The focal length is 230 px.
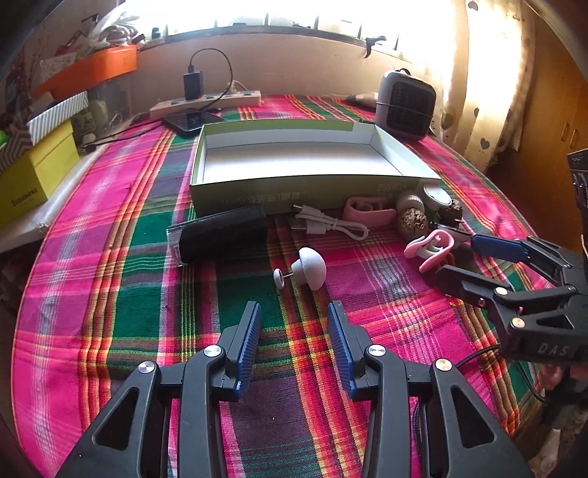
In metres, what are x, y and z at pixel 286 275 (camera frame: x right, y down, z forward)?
(-0.004, 0.016, 0.144)

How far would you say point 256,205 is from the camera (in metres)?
0.16

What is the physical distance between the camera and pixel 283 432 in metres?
0.08

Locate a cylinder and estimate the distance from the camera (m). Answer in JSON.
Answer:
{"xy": [221, 235], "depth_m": 0.135}

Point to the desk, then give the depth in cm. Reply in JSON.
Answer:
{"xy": [110, 294], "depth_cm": 11.9}

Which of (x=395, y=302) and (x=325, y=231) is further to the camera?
(x=325, y=231)

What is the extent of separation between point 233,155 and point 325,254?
0.17 metres

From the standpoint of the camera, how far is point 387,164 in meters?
0.27

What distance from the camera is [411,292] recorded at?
0.472 ft

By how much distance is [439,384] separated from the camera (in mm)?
54

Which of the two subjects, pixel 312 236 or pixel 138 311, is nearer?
pixel 138 311

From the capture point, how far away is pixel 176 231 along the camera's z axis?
0.419 feet

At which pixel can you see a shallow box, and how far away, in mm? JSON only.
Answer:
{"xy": [312, 184], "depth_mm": 165}

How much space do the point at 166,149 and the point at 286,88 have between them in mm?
451

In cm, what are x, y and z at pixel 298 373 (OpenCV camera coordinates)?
(0.2, 6.5, 10.6)

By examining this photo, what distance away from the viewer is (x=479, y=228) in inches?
8.24

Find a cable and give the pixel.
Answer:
[327,226]

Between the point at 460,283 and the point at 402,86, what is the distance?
36.9 centimetres

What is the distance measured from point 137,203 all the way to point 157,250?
0.247 feet

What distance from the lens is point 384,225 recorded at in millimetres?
188
